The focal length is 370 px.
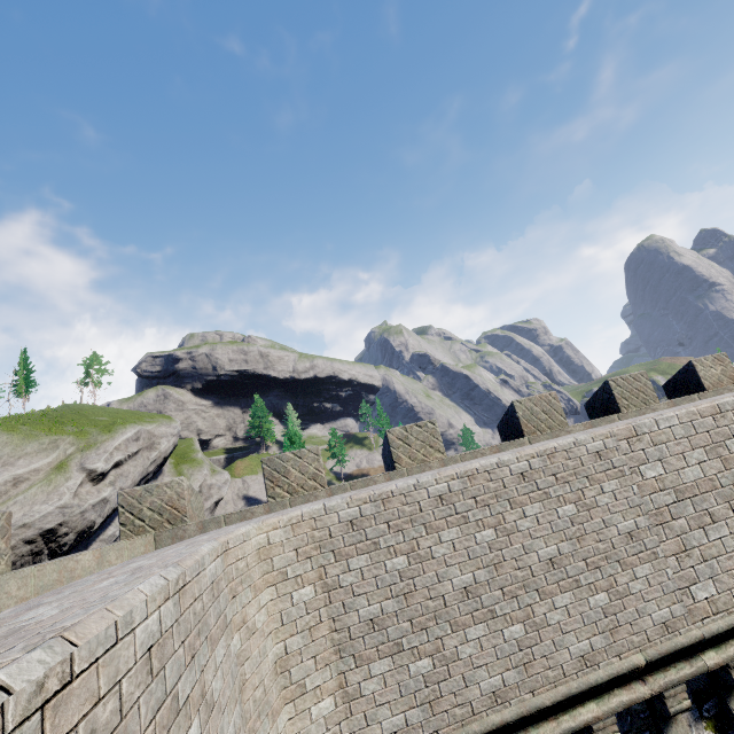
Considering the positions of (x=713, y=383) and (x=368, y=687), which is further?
(x=713, y=383)

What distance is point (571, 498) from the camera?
469 cm

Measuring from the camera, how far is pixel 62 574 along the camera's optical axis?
613cm

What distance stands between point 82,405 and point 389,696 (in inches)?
2283

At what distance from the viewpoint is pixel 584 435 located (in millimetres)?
5016

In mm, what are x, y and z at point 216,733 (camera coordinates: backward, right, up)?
(-2240, -921, -2237)

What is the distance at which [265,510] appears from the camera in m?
7.78

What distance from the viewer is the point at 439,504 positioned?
14.5 ft

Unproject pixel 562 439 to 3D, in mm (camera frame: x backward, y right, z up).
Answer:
(-5039, 2685, -1000)

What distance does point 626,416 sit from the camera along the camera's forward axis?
9.66m

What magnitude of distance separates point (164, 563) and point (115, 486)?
42383mm

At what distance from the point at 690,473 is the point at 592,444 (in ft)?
4.81

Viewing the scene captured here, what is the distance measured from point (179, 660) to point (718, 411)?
712 cm

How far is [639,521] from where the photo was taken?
186 inches

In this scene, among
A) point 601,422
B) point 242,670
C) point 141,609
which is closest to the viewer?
point 141,609

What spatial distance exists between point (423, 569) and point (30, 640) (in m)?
3.72

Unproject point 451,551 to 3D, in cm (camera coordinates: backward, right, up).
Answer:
(-429, 99, -215)

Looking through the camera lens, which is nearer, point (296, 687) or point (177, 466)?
point (296, 687)

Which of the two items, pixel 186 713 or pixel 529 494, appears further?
pixel 529 494

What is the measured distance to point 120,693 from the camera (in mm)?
1391

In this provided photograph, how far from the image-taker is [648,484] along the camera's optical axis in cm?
490

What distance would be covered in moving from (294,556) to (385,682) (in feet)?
5.22

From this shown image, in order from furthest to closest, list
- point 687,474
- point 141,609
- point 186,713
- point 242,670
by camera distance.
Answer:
point 687,474 > point 242,670 > point 186,713 > point 141,609
